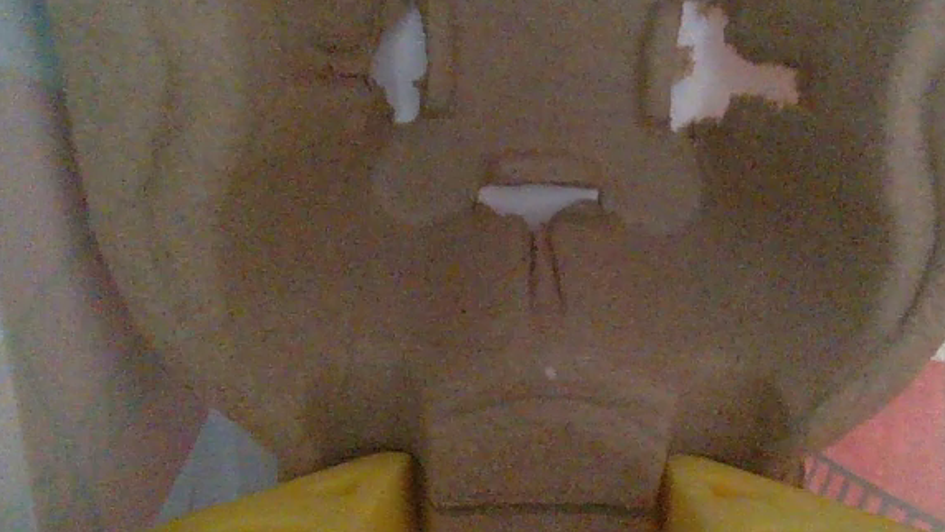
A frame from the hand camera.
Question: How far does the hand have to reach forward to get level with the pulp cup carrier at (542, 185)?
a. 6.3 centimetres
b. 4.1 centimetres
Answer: b

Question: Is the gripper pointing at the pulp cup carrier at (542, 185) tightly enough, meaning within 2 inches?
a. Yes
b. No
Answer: a

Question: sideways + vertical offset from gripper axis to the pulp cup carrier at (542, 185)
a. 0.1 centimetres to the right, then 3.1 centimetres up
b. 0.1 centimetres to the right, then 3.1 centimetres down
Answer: a

